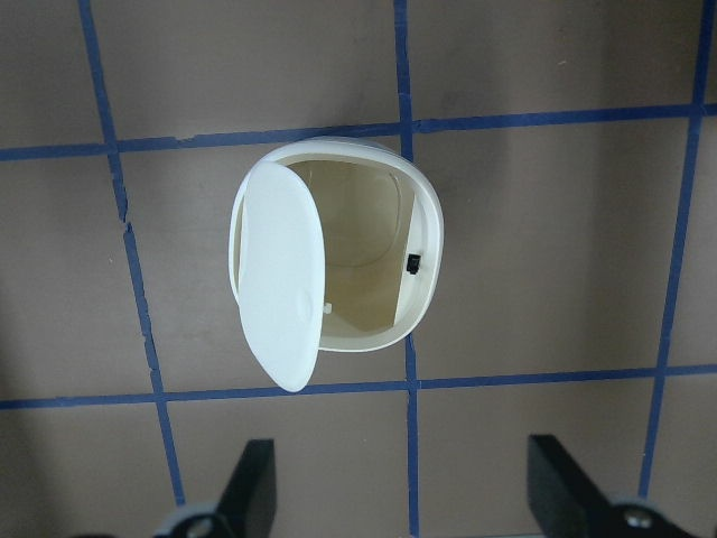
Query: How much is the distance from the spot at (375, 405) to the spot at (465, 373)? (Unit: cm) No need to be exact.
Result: About 9 cm, straight-line.
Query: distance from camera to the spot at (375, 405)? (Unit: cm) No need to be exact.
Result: I'd estimate 51 cm.
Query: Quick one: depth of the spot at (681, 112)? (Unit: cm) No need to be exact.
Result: Estimated at 42 cm.
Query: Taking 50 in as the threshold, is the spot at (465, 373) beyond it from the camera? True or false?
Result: False
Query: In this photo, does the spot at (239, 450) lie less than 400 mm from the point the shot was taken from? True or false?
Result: False
